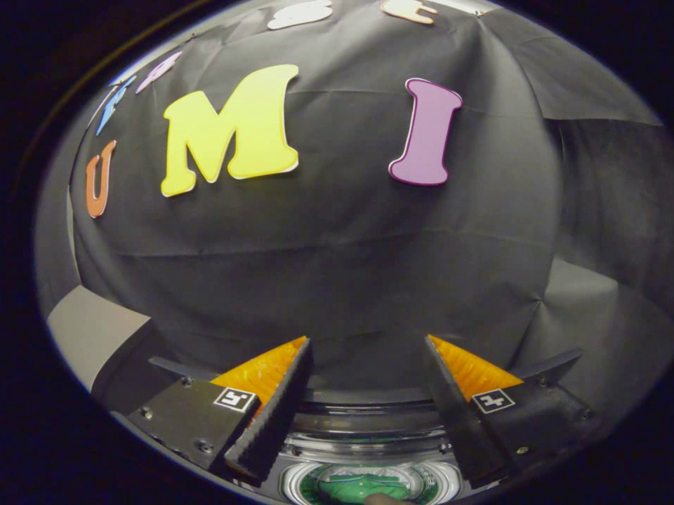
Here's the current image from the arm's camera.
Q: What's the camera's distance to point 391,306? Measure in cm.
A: 56.9
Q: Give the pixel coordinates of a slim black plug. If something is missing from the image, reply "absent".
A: absent
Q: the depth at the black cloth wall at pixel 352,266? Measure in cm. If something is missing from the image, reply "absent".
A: 51.7
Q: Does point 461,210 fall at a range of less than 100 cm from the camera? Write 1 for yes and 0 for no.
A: 1
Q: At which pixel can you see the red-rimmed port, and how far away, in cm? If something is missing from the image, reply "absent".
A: absent
